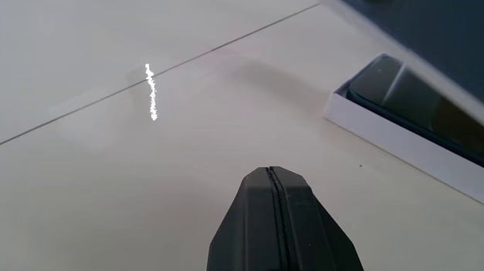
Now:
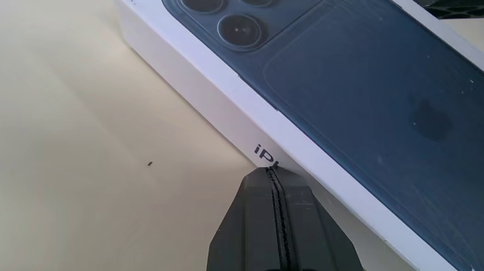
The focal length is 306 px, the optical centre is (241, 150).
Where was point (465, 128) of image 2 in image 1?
out of view
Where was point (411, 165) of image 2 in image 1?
out of view
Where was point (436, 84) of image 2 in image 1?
out of view
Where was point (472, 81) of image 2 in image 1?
out of view
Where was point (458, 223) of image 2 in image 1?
out of view
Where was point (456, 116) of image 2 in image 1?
out of view
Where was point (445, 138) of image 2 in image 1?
out of view
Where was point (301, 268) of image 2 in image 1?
on the gripper
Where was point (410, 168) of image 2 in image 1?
out of view
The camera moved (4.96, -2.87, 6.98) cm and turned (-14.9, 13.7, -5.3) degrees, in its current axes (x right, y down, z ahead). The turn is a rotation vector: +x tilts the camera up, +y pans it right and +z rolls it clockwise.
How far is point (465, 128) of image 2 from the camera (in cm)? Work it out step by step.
Same point in image 1: out of view, so can't triangulate
Depth: about 10.0 cm
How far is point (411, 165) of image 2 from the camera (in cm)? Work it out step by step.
Same point in image 1: out of view, so can't triangulate
Depth: about 9.0 cm
